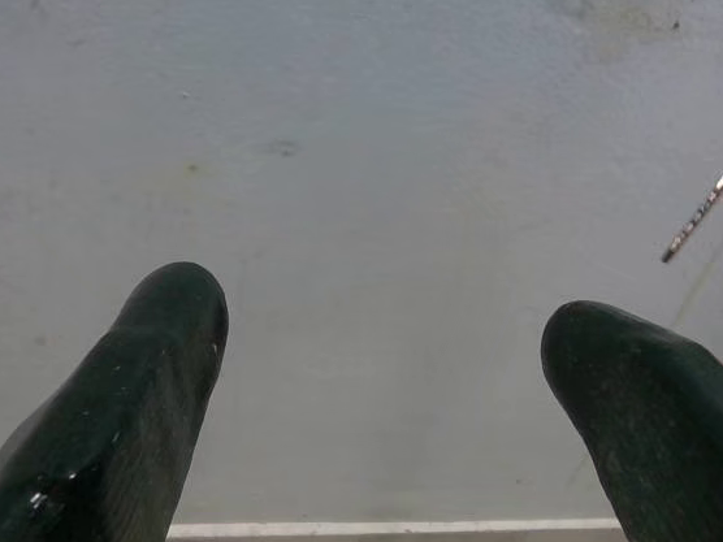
Find the distance between point (395, 173) and the camera.
[A] 21 centimetres
[B] 212 centimetres
[C] 98 centimetres
[D] 46 centimetres
[D] 46 centimetres

please estimate depth for point (144, 394)
[A] 6 centimetres
[B] 11 centimetres
[A] 6 centimetres

is point (684, 365) more distant from the lens than point (635, 181)
[A] Yes
[B] No
[B] No

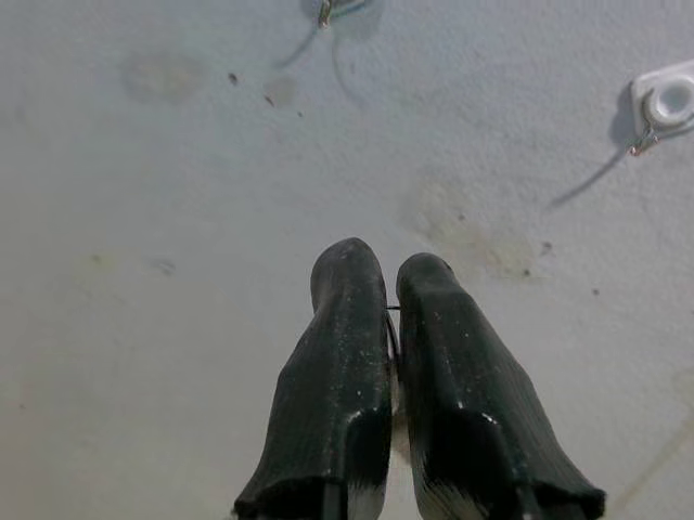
Find the distance between point (488, 18) and the camera.
[A] 27 centimetres
[B] 42 centimetres
[C] 108 centimetres
[D] 68 centimetres
[A] 27 centimetres

please estimate depth for point (529, 273)
[A] 31 centimetres
[B] 50 centimetres
[A] 31 centimetres

is point (685, 131) more distant from the lens than point (652, 356)
[A] Yes
[B] No
[B] No

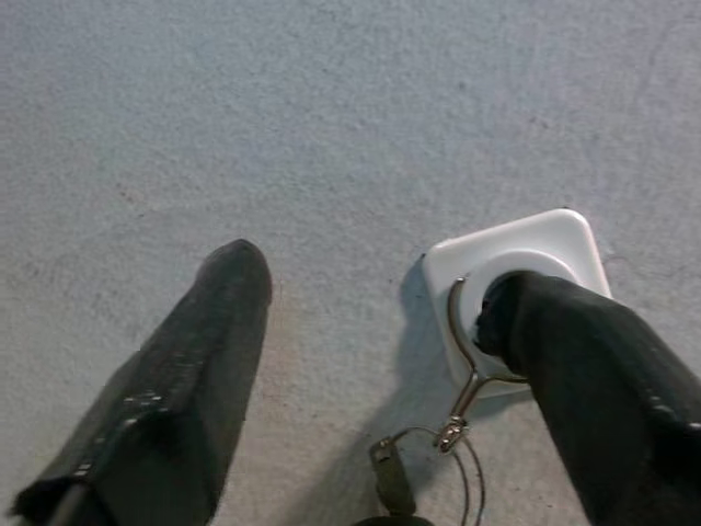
Find the distance between point (497, 292) and the camera.
[A] 22 centimetres
[B] 11 centimetres
[B] 11 centimetres

please estimate depth for point (35, 76)
[A] 2 centimetres
[B] 17 centimetres
[C] 4 centimetres
[D] 9 centimetres
[B] 17 centimetres

is point (475, 92) more distant from the lens than point (202, 189)
[A] No
[B] Yes
[A] No

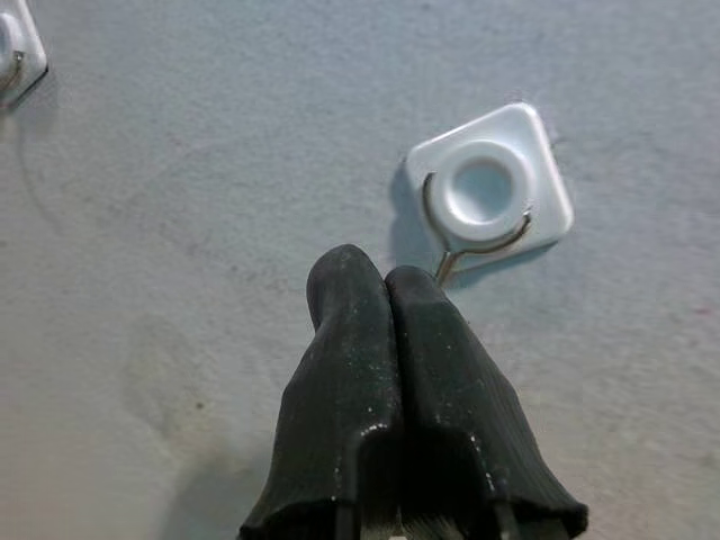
Find the distance between point (335, 100) and the camera.
[A] 17 centimetres
[B] 25 centimetres
[A] 17 centimetres

please estimate depth for point (188, 250)
[A] 30 centimetres
[B] 15 centimetres
[C] 11 centimetres
[D] 21 centimetres
[D] 21 centimetres

is point (276, 71) more distant from the lens than point (519, 59)
[A] No
[B] Yes
[B] Yes

